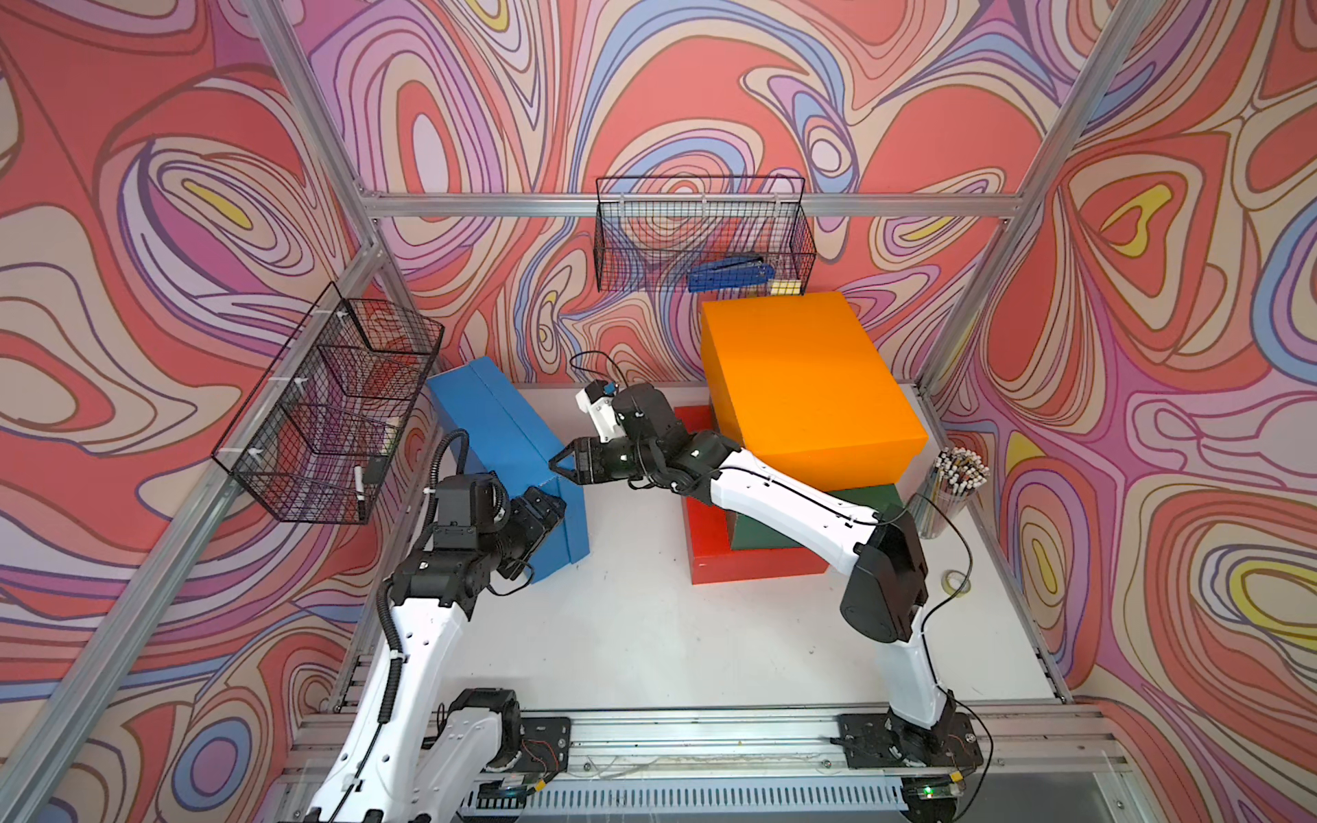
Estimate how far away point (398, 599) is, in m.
0.50
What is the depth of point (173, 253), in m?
0.57
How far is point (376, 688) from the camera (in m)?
0.44
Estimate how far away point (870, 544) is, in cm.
51.1
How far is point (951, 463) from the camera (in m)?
0.86
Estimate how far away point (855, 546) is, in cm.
50.3
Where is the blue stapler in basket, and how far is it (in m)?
(711, 276), 0.830 m
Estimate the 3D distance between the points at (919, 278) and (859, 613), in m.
0.80
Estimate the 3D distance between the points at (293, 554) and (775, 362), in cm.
79.2
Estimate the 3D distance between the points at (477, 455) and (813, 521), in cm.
50.6
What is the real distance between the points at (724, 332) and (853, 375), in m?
0.21
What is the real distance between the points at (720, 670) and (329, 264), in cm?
94.0
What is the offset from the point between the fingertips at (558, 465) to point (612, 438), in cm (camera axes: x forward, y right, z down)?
-5.5, 8.8, -4.1
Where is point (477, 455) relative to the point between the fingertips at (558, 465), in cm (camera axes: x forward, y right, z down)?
0.0, -12.5, -1.6
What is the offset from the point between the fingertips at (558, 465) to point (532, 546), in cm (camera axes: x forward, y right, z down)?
-8.8, -1.7, 10.4
